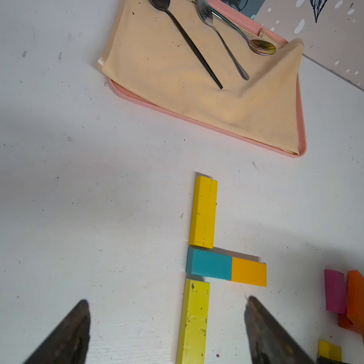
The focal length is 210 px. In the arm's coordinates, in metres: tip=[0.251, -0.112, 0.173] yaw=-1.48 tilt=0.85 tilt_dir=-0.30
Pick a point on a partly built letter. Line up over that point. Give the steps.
Partly built letter: at (209, 267)
Where the gripper would land: (108, 276)
Offset right in the image ≈ 0.121 m
Offset up in the image ≈ 0.007 m
Image right, in the arm's axes = (cos(yaw), sin(yaw)) = (cos(-1.48), sin(-1.48)) = (0.091, -0.996)
Image up, in the arm's axes = (-sin(yaw), cos(yaw)) = (0.996, 0.091)
Move = offset right × image right + offset up × image up = 0.121 × (0.091, -0.996) + 0.007 × (0.996, 0.091) = (0.018, -0.120) m
New position = tip + move = (0.251, -0.112) + (0.018, -0.120) = (0.269, -0.232) m
Length of the move = √(0.018² + (-0.120)²) = 0.121 m
Already lined up (within 0.02 m)? 0.121 ≥ 0.02, so no
